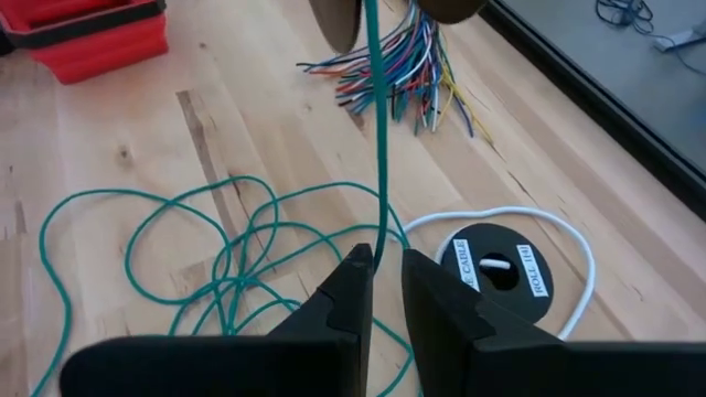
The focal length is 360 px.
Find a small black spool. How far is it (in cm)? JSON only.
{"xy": [519, 287], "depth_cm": 21.2}
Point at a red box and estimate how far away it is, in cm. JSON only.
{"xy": [86, 36], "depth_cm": 28.1}
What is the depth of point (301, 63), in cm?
34.2
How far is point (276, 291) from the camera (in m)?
0.229
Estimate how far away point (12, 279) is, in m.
0.216
